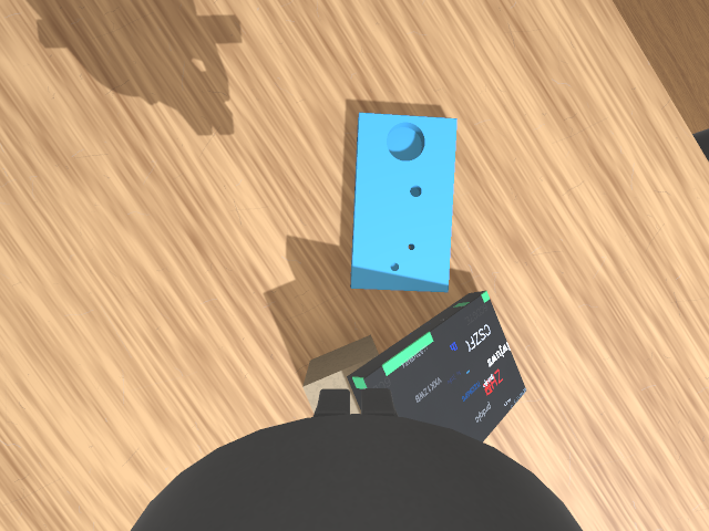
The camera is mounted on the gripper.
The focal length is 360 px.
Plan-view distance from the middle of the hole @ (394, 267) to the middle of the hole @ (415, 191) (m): 0.06 metres
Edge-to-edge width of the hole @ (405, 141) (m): 0.03 metres
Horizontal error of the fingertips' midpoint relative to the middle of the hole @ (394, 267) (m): 0.06 metres
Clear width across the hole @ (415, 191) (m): 0.01 metres
